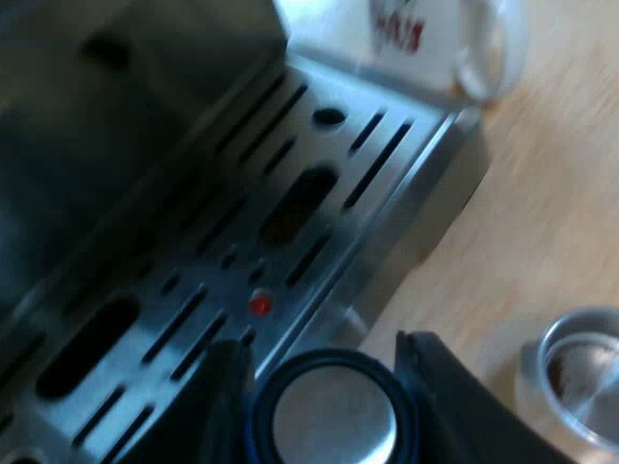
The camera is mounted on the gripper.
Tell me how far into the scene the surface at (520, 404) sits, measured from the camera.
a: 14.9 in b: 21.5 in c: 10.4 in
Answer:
c
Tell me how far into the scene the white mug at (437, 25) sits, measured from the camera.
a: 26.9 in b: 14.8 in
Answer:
b
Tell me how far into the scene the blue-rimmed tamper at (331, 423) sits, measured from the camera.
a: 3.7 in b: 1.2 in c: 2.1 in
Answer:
a
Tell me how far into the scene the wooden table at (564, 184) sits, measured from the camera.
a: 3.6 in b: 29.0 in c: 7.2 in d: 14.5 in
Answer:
d
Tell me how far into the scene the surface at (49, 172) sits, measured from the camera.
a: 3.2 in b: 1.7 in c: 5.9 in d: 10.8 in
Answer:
d
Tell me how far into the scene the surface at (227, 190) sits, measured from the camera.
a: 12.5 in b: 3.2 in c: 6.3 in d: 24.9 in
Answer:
a
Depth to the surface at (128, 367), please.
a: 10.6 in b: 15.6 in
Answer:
a
